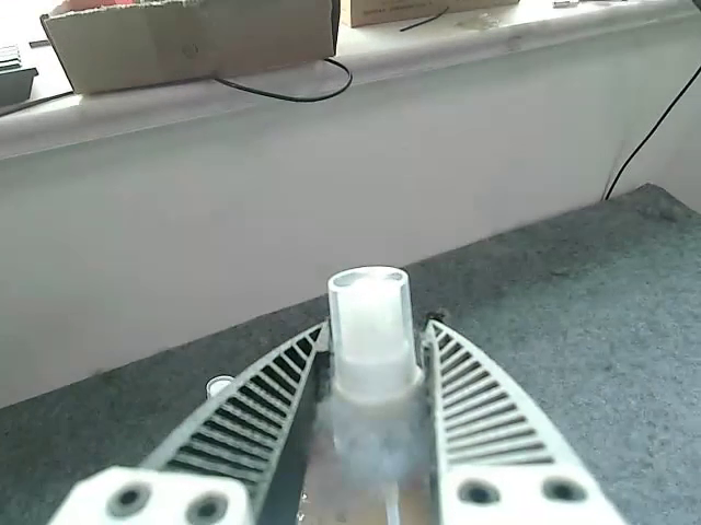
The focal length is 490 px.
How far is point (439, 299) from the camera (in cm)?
54.3
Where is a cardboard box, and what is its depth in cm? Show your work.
Pixel: (111, 48)
Opposite edges: (58, 54), (337, 21)
Size in the image = √((337 - 58)² + (54 - 21)²) = 281 px
True size ≈ 18.0 cm
Distance = focal length · true size / size in the image = 490 · 18.0 / 281 = 31.4 cm
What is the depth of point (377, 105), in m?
0.450
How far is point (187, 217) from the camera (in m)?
0.433
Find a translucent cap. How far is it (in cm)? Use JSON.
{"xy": [376, 372], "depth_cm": 11.9}
